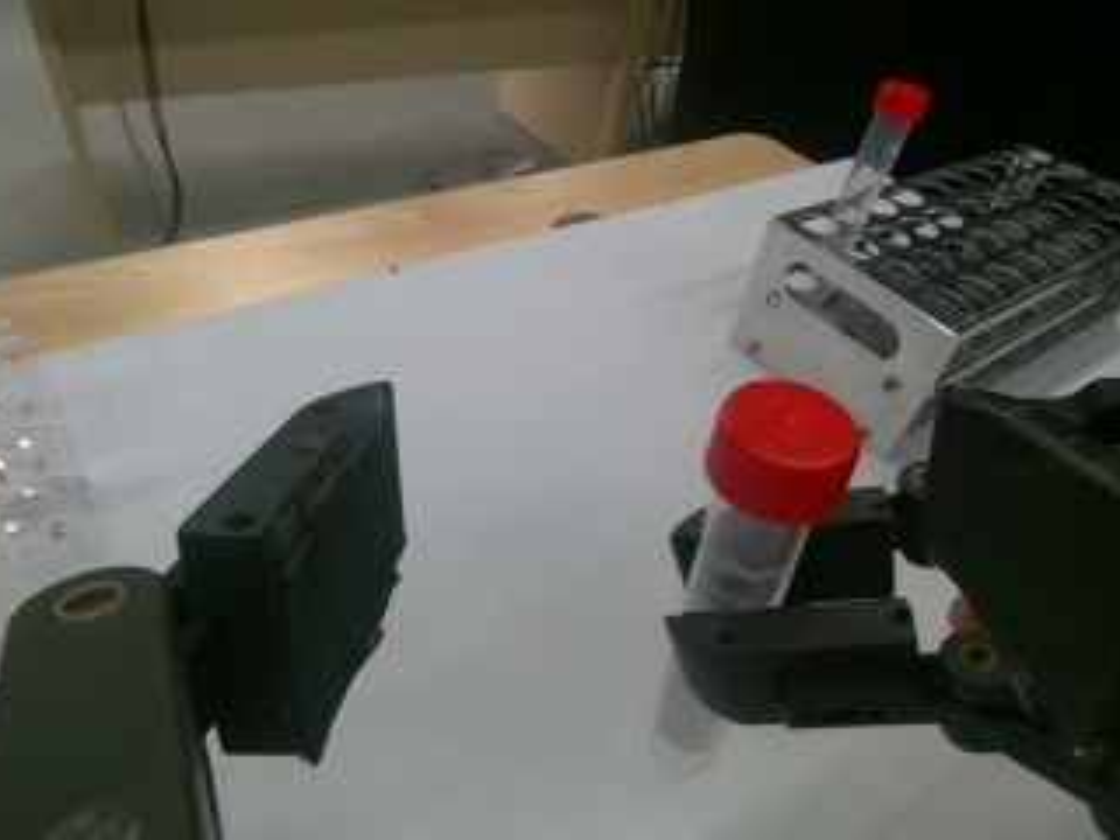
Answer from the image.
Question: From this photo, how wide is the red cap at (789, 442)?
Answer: Close to 20 mm.

